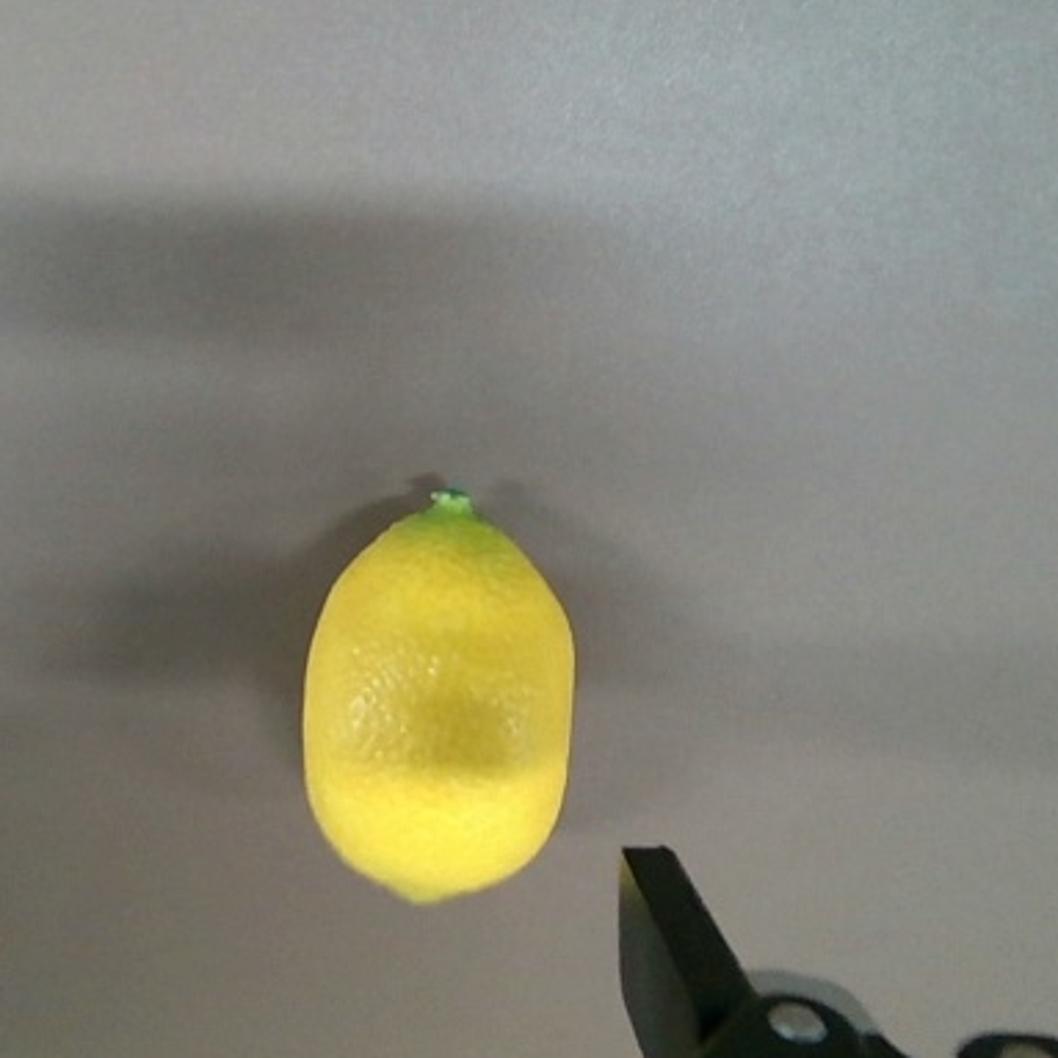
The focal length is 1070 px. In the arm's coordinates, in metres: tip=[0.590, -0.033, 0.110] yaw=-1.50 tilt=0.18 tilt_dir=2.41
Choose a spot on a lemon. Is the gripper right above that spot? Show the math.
Lemon: pixel (440, 656)
Spot straight below the gripper: (365, 673)
Gap right in the image ≈ 0.015 m
Gap up in the image ≈ 0.004 m
Image right, in the arm's axes = (cos(yaw), sin(yaw)) = (cos(-1.50), sin(-1.50)) = (0.071, -0.997)
Image up, in the arm's axes = (-sin(yaw), cos(yaw)) = (0.997, 0.071)
Move = gap right × image right + gap up × image up = 0.015 × (0.071, -0.997) + 0.004 × (0.997, 0.071) = (0.005, -0.015) m
Target = tip + move = (0.590, -0.033) + (0.005, -0.015) = (0.595, -0.048) m
Distance to move = √(0.005² + (-0.015)²) = 0.016 m
Lined up (within 0.02 m)? 0.016 < 0.02, so yes
